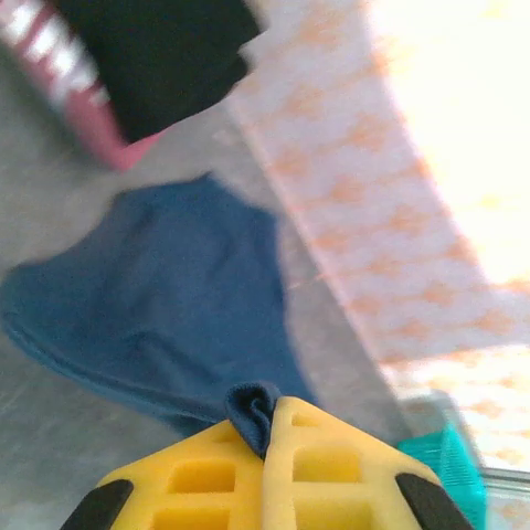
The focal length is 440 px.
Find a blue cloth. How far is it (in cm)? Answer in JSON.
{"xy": [158, 314], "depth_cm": 44.6}
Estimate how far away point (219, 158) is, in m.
0.58
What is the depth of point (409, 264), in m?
0.67
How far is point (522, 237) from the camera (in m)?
0.57
